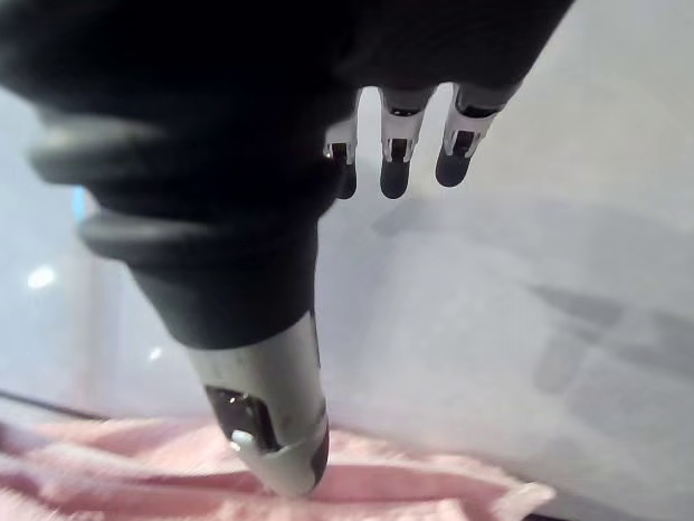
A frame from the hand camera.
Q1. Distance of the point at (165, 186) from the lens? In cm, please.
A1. 5 centimetres.

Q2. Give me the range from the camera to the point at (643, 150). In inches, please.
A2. 9 inches.

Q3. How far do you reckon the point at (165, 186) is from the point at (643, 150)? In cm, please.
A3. 28 centimetres.

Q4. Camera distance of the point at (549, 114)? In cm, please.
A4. 21 centimetres.

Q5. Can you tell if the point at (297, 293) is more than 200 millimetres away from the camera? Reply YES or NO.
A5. NO.

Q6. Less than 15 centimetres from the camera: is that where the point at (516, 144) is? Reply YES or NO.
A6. NO.

